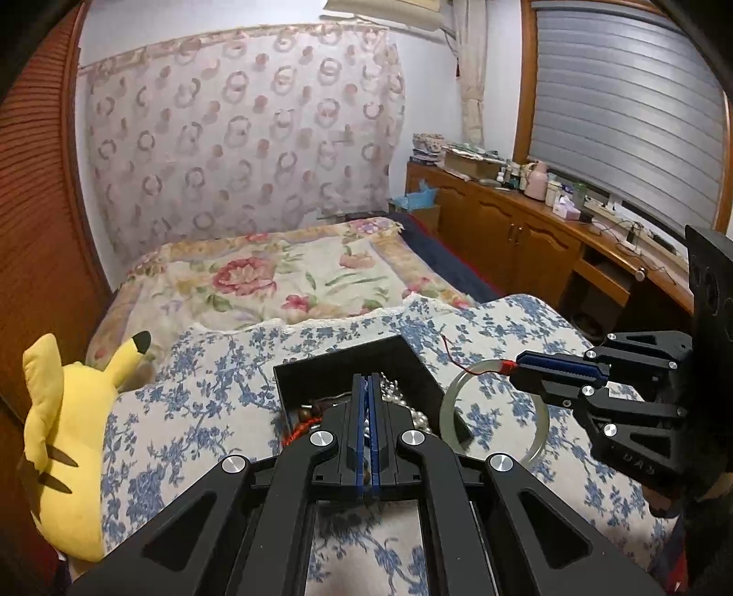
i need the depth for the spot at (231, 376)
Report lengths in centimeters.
28.9 cm.
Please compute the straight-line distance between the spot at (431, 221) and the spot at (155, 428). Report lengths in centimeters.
191.2 cm.
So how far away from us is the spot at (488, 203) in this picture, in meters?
1.473 m.
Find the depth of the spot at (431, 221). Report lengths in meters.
1.843 m.
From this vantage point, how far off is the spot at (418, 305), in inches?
29.9 in.
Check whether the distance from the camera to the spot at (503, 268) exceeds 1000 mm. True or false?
True.
